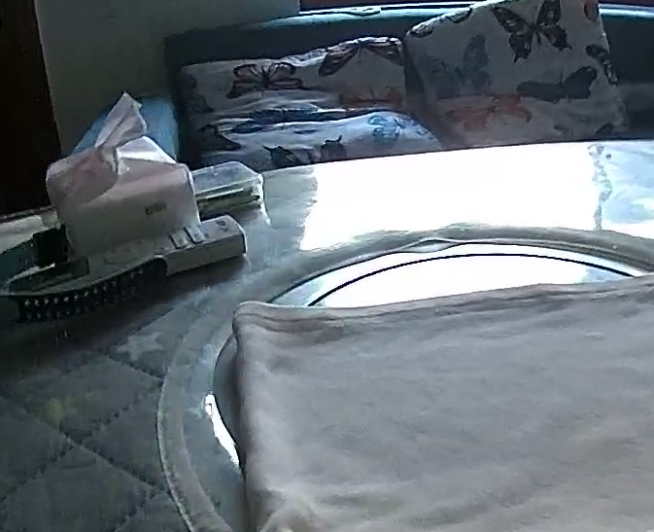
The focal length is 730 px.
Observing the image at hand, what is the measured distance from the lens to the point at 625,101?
2159 mm

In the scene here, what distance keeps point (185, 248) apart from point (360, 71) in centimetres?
164.4

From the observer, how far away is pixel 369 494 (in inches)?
9.61

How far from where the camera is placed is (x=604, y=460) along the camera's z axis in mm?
248

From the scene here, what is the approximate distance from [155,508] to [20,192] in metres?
2.290

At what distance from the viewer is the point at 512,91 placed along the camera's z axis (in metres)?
2.012

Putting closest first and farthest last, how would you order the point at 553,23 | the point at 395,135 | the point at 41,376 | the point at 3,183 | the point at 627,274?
the point at 41,376 → the point at 627,274 → the point at 395,135 → the point at 553,23 → the point at 3,183

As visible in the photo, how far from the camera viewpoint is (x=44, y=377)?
1.135 ft

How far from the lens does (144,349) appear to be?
1.183ft

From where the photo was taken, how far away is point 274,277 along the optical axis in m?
0.430

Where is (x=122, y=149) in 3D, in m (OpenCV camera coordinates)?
(-0.140, -0.085, 0.486)

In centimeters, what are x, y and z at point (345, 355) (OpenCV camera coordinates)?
(0.9, 4.1, 33.4)

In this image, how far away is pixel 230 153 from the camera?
5.792 feet

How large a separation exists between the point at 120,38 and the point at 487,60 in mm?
1074

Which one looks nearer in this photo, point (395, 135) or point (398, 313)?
point (398, 313)

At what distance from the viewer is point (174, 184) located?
1.562ft

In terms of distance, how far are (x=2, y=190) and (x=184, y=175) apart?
207.4cm

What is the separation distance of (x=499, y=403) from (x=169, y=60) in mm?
1943

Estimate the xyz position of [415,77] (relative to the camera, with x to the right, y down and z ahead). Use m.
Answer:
(0.248, -0.551, 2.034)

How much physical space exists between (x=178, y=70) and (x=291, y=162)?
21.11 inches

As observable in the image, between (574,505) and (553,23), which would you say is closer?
(574,505)

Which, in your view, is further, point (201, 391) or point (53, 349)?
point (53, 349)

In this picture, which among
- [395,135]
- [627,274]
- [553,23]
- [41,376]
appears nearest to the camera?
[41,376]
